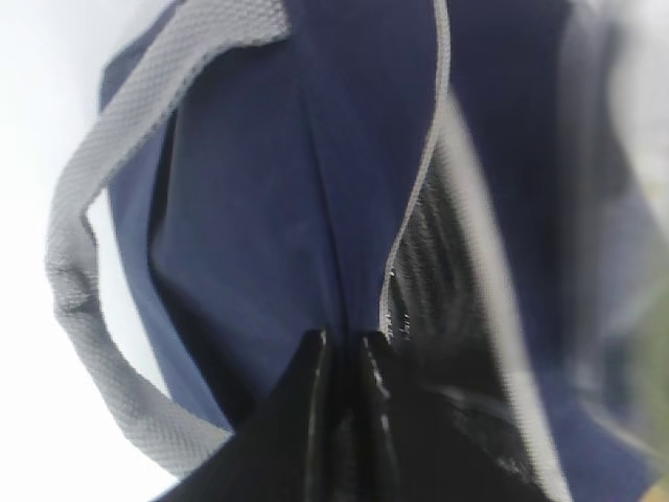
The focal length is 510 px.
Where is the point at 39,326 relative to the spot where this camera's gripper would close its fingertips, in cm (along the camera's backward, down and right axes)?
(-19.4, 2.5, -18.1)

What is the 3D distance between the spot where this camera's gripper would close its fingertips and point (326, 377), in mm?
26

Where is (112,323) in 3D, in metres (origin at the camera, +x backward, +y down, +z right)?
(-0.330, 0.057, -0.141)

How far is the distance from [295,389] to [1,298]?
11.42 inches

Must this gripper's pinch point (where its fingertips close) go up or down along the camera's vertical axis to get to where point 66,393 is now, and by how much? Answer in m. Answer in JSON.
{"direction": "down", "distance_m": 0.066}

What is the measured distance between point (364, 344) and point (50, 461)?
29.7 cm

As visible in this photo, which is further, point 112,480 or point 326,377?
point 112,480

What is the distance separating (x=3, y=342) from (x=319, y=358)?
0.939 feet

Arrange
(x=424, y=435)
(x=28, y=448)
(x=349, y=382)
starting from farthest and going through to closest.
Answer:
(x=28, y=448)
(x=349, y=382)
(x=424, y=435)

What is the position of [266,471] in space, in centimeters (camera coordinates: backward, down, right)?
(-6.6, 3.0, -0.9)

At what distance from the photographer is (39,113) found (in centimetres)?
31.8

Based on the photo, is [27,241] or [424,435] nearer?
[424,435]

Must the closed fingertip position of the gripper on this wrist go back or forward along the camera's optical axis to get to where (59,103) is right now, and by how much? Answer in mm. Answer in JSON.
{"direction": "forward", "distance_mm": 201}

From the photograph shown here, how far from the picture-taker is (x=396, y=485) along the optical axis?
63mm

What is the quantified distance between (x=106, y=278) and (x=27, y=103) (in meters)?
0.12

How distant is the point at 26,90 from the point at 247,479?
0.33 metres

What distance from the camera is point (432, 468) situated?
0.07 metres

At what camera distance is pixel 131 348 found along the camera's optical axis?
0.33 m

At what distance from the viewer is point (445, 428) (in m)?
0.08

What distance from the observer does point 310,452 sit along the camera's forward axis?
0.236ft

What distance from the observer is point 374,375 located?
0.308ft

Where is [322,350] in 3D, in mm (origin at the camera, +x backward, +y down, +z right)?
(-104, 24, -2)

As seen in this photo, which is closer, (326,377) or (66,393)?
(326,377)

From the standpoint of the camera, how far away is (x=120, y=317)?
1.086ft

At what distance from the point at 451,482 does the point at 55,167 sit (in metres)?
0.32

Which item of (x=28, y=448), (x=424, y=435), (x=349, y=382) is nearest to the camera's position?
(x=424, y=435)

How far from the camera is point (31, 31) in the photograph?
317 mm
